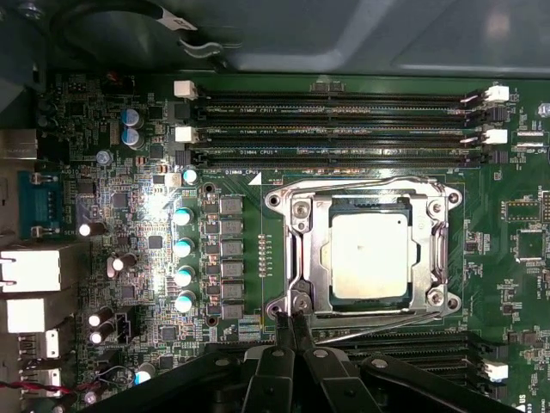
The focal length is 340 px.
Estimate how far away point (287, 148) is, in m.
0.172
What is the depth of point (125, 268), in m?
0.169
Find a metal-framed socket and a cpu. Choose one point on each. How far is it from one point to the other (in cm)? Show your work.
Metal-framed socket: pixel (302, 259), depth ≈ 17.1 cm
Cpu: pixel (369, 257), depth ≈ 17.0 cm
Gap in the image plane ≈ 3.4 cm
Depth gap = 17.1 - 17.0 = 0.1 cm
Straight-line distance = sqrt(gap in the image plane^2 + depth gap^2) = sqrt(3.4^2 + 0.1^2) = 3.4 cm
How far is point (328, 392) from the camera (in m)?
0.085
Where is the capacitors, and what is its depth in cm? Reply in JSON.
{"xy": [182, 249], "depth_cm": 16.3}
